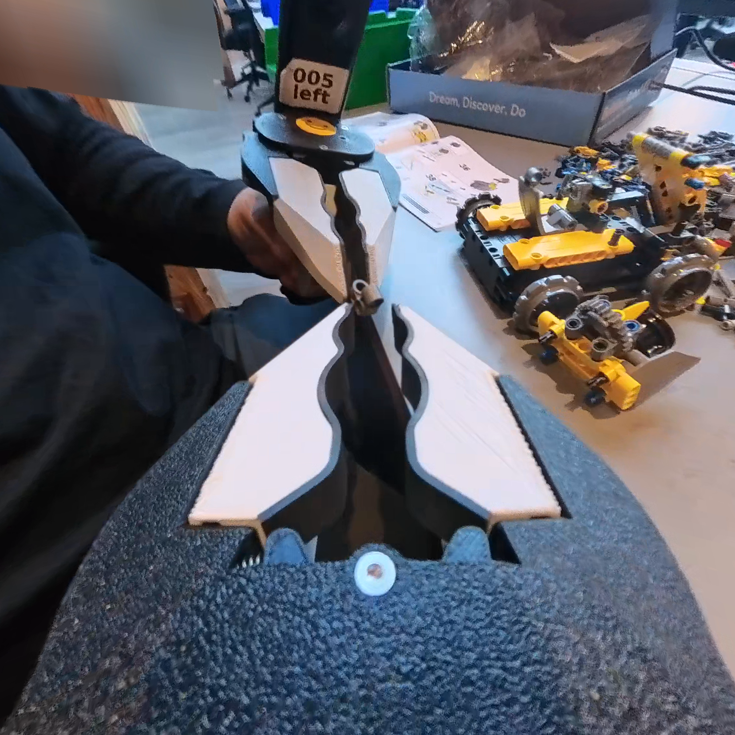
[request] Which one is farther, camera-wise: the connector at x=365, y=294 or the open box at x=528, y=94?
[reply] the open box
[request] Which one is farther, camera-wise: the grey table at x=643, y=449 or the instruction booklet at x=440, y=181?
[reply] the instruction booklet
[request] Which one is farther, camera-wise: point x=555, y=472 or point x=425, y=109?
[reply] point x=425, y=109
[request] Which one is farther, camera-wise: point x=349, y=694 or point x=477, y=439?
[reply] point x=477, y=439
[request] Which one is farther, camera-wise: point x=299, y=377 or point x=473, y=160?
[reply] point x=473, y=160
